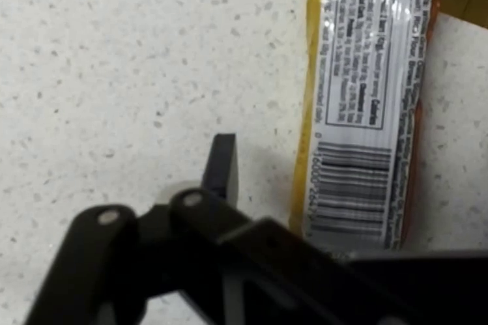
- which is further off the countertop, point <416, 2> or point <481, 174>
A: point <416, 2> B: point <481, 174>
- A
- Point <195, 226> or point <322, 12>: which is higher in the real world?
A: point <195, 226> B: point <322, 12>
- A
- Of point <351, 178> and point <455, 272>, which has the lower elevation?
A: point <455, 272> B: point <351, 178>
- B
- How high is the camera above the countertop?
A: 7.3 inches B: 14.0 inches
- A
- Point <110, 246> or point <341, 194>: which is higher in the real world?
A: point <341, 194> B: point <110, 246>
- B
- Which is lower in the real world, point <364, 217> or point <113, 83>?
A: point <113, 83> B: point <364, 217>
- A
